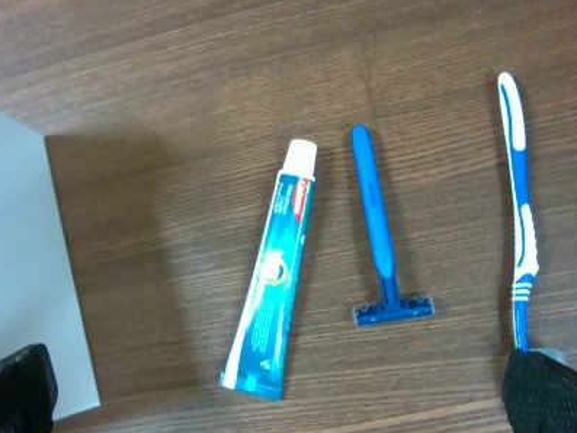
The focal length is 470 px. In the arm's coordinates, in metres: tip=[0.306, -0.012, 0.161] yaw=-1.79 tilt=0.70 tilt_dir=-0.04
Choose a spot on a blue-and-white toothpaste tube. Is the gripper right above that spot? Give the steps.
Blue-and-white toothpaste tube: pixel (255, 368)
Spot straight below the gripper: (338, 340)
Offset right in the picture: about -0.045 m
Offset up in the picture: about -0.015 m
Picture right, in the arm's axes = (cos(yaw), sin(yaw)) = (cos(-1.79), sin(-1.79)) = (-0.217, -0.976)
Picture up, in the arm's axes = (-sin(yaw), cos(yaw)) = (0.976, -0.217)
Move = offset right * picture right + offset up * picture up = -0.045 * (-0.217, -0.976) + (-0.015) * (0.976, -0.217) = (-0.005, 0.047) m
Goal = tip + move = (0.306, -0.012) + (-0.005, 0.047) = (0.301, 0.035) m
Distance to move = sqrt((-0.005)^2 + 0.047^2) = 0.047 m
Lined up (within 0.02 m)? 0.047 >= 0.02, so no
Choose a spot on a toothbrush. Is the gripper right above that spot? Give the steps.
Toothbrush: pixel (509, 99)
Spot straight below the gripper: (338, 340)
Offset right in the picture: about 0.100 m
Offset up in the picture: about 0.133 m
Picture right, in the arm's axes = (cos(yaw), sin(yaw)) = (cos(-1.79), sin(-1.79)) = (-0.217, -0.976)
Picture up, in the arm's axes = (-sin(yaw), cos(yaw)) = (0.976, -0.217)
Move = offset right * picture right + offset up * picture up = 0.100 * (-0.217, -0.976) + 0.133 * (0.976, -0.217) = (0.108, -0.126) m
Goal = tip + move = (0.306, -0.012) + (0.108, -0.126) = (0.414, -0.138) m
Distance to move = sqrt(0.108^2 + (-0.126)^2) = 0.166 m
Lined up (within 0.02 m)? 0.166 >= 0.02, so no
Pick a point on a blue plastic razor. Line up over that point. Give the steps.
Blue plastic razor: pixel (397, 308)
Spot straight below the gripper: (338, 340)
Offset right in the picture: about 0.032 m
Offset up in the picture: about 0.016 m
Picture right, in the arm's axes = (cos(yaw), sin(yaw)) = (cos(-1.79), sin(-1.79)) = (-0.217, -0.976)
Picture up, in the arm's axes = (-sin(yaw), cos(yaw)) = (0.976, -0.217)
Move = offset right * picture right + offset up * picture up = 0.032 * (-0.217, -0.976) + 0.016 * (0.976, -0.217) = (0.009, -0.035) m
Goal = tip + move = (0.306, -0.012) + (0.009, -0.035) = (0.315, -0.047) m
Distance to move = sqrt(0.009^2 + (-0.035)^2) = 0.036 m
Lined up to begin with (within 0.02 m)? 0.036 >= 0.02, so no
